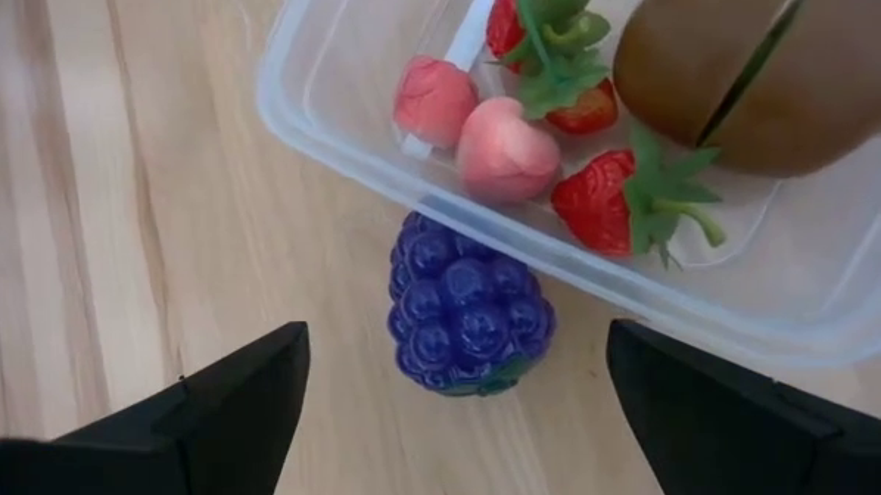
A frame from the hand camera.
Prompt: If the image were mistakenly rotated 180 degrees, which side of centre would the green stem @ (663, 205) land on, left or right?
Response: left

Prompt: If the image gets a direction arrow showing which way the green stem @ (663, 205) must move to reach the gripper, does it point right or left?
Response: left

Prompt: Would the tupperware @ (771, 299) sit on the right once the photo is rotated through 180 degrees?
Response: no

